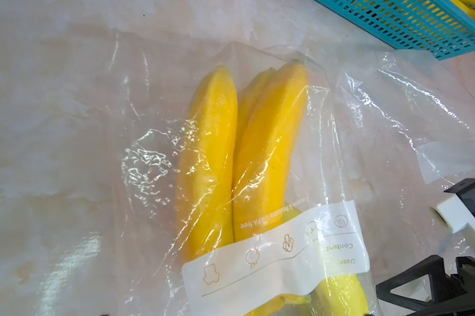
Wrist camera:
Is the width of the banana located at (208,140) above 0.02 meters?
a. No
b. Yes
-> b. Yes
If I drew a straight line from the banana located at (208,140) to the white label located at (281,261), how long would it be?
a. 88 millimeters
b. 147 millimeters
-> a. 88 millimeters
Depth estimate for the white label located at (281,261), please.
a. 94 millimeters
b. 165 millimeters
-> b. 165 millimeters
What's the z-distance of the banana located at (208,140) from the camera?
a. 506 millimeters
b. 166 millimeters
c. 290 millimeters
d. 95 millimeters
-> b. 166 millimeters
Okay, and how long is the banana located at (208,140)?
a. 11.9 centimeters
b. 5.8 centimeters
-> a. 11.9 centimeters
